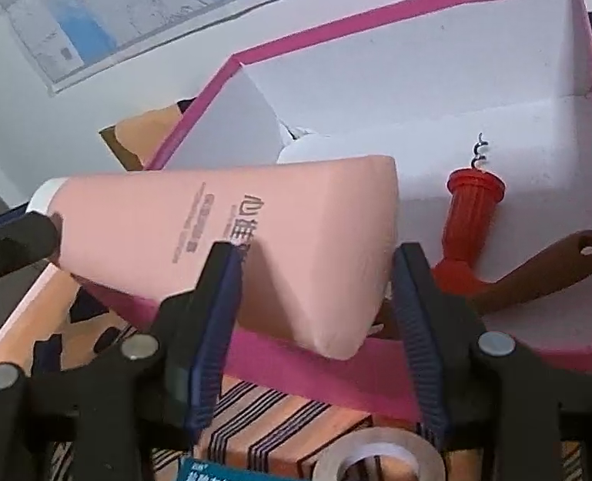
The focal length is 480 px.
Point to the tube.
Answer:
(208, 238)

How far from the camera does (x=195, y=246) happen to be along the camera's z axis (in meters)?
0.140

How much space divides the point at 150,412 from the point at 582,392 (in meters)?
0.073

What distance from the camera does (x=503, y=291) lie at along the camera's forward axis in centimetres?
22.1

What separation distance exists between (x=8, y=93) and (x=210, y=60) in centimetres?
60.6

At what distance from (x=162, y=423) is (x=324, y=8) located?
1.234 ft

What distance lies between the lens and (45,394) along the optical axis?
0.245ft

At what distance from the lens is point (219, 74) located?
14.89 inches

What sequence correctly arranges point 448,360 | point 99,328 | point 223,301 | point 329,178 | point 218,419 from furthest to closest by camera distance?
1. point 99,328
2. point 218,419
3. point 329,178
4. point 223,301
5. point 448,360

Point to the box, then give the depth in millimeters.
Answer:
[408,15], 291 millimeters

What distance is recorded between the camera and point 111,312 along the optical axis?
1.391 ft

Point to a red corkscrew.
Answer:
(466, 223)

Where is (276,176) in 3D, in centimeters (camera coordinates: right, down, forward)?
(-0.6, -1.8, 13.6)

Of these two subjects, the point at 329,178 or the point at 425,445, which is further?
the point at 425,445

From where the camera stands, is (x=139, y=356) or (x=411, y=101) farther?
(x=411, y=101)

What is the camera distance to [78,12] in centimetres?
51.7

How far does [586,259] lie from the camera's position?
7.65 inches

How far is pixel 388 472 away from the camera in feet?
0.703

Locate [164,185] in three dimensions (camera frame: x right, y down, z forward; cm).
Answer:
(-4.4, -1.7, 15.4)
